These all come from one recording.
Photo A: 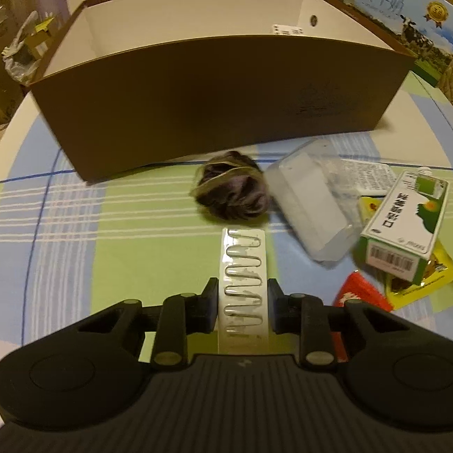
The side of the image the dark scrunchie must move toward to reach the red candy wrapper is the right.
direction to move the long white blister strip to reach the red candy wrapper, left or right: right
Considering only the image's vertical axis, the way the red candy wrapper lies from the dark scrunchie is down.
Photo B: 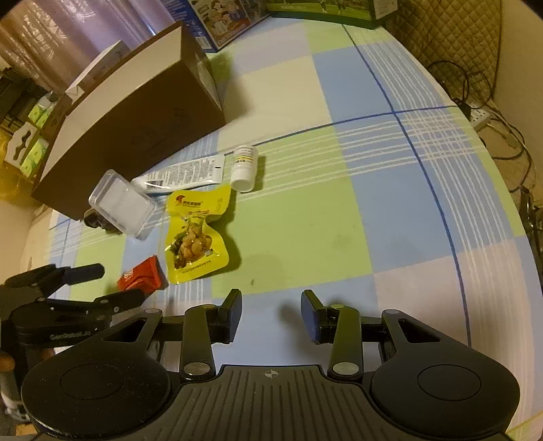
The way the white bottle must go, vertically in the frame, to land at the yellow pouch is down.
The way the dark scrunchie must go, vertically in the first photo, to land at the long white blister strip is down.
